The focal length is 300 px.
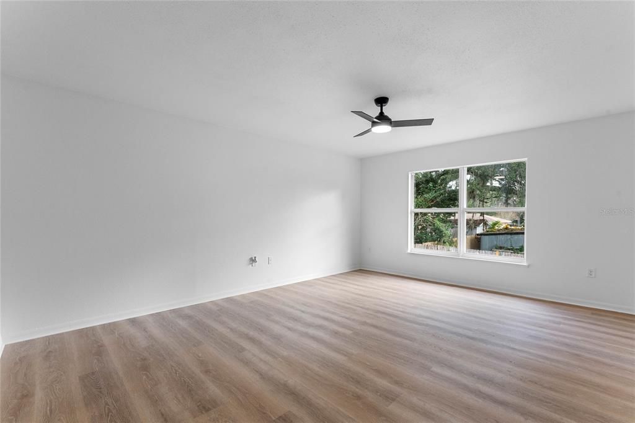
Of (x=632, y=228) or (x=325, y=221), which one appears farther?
(x=325, y=221)

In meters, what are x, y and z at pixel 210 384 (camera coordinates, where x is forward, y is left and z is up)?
(2.12, 0.77, -1.24)

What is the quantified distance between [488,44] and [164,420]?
134 inches

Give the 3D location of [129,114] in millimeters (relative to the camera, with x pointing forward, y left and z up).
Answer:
(3551, 2259, 1165)

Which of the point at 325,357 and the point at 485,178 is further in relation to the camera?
the point at 485,178

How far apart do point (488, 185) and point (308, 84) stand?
12.1 feet

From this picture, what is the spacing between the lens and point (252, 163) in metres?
4.76

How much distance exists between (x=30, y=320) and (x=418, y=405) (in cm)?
361

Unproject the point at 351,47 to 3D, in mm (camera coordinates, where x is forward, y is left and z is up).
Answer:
(2338, -272, 1296)

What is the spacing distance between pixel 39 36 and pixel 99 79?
692mm

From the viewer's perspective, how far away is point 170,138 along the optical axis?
3.89 metres

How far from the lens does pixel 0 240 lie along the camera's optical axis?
2.77 meters

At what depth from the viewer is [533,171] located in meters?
4.42

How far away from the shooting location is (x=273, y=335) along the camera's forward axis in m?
2.98

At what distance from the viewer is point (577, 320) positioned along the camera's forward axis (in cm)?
339

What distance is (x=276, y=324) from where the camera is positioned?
3305 mm

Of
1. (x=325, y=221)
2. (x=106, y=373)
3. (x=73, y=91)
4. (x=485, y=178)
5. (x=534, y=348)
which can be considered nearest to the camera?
(x=106, y=373)

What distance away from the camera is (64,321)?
3084 millimetres

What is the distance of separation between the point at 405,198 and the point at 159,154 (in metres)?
4.38

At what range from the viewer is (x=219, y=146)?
14.4ft

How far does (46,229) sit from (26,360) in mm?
1234

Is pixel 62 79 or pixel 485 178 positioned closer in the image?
pixel 62 79

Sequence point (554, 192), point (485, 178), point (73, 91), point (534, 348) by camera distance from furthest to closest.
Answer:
point (485, 178) > point (554, 192) > point (73, 91) > point (534, 348)
